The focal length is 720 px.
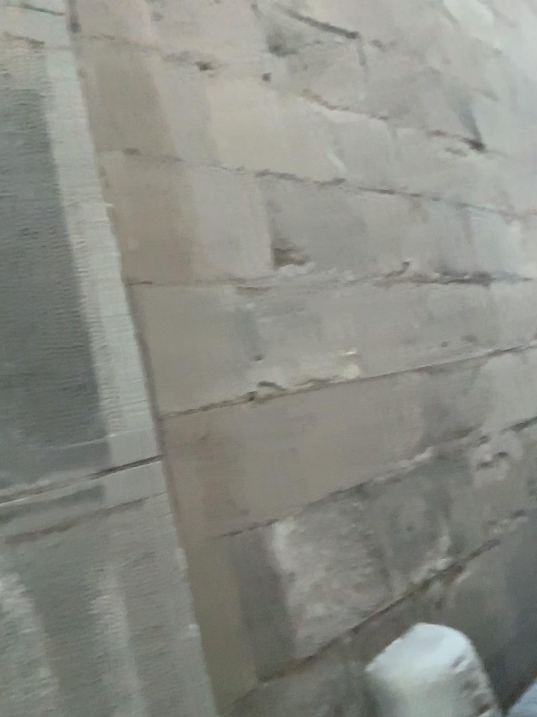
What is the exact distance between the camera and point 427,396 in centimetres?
233

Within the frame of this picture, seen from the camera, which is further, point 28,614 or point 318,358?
point 318,358

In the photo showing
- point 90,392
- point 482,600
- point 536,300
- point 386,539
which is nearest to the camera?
point 90,392

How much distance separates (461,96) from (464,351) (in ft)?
3.77

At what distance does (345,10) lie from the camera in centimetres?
246

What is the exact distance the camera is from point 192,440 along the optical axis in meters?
1.60

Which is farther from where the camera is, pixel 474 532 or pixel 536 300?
pixel 536 300

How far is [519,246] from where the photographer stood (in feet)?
10.2

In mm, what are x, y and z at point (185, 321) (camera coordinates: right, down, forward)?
(-189, -85, 1647)

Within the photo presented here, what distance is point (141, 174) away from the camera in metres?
1.65

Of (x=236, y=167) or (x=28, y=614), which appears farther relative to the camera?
(x=236, y=167)

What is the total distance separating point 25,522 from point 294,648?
81cm

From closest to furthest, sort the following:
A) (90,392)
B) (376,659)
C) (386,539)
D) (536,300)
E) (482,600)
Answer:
(90,392) < (376,659) < (386,539) < (482,600) < (536,300)

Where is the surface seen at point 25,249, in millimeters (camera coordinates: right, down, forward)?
(-427, -191, 1265)

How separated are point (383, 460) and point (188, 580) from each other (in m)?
0.86

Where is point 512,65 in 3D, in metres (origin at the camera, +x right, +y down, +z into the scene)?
(1.23, -1.48, 3.69)

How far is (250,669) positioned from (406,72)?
213 centimetres

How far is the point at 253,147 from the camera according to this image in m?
1.96

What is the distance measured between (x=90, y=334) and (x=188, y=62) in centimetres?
88

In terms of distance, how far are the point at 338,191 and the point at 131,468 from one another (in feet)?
3.98

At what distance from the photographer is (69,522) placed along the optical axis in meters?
1.23

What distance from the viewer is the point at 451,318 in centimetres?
254

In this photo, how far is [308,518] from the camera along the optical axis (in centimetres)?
181
